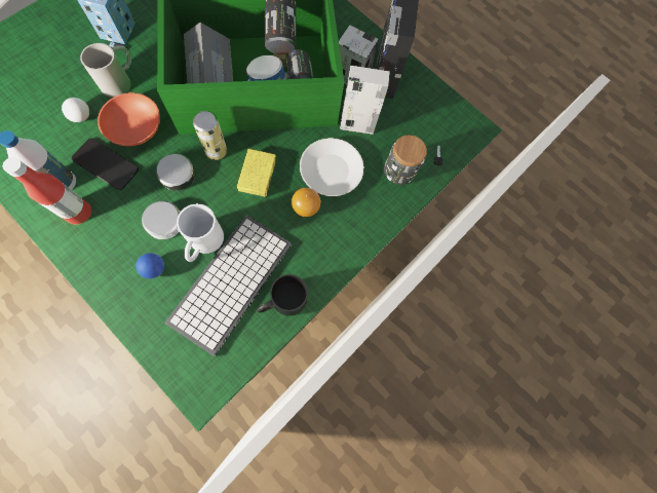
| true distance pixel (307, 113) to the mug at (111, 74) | 47.3 centimeters. |
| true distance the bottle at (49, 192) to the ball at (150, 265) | 23.4 centimeters. |
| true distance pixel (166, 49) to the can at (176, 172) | 27.0 centimeters. |
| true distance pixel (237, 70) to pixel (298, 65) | 22.1 centimeters. |
